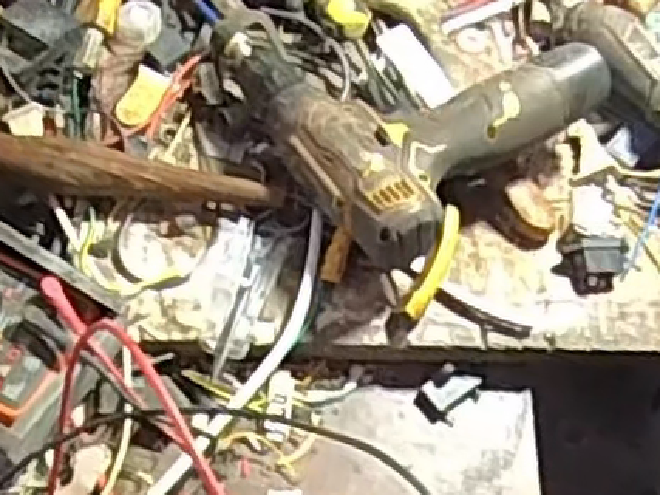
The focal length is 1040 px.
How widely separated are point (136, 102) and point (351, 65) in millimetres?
154

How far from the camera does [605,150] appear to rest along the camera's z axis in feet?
2.318

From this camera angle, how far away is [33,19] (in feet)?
2.340

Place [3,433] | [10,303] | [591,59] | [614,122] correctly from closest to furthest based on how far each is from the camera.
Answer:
[3,433] < [10,303] < [591,59] < [614,122]

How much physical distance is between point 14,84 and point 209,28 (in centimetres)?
14.0

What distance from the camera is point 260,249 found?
0.641 meters

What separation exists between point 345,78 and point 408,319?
0.629ft

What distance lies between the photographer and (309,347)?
0.636 m

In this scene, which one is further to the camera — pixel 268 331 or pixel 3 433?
pixel 268 331

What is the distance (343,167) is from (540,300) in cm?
15.0

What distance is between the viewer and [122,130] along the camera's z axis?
0.686 metres

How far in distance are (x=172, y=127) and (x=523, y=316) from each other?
262 mm

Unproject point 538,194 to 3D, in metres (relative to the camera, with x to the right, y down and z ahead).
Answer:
(0.132, -0.034, 0.664)

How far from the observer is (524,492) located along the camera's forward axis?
62.4cm

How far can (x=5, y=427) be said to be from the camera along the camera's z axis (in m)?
0.523

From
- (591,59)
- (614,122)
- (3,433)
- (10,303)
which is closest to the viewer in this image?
(3,433)

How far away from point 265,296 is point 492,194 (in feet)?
0.516

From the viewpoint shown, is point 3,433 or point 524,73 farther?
point 524,73

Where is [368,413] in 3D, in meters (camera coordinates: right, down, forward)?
(0.023, 0.099, 0.635)

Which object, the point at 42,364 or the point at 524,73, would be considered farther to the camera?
the point at 524,73

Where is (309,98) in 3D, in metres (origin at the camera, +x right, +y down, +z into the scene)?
(-0.012, -0.091, 0.632)

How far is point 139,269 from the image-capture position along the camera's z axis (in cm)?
64.5

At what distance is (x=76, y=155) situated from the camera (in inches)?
25.13
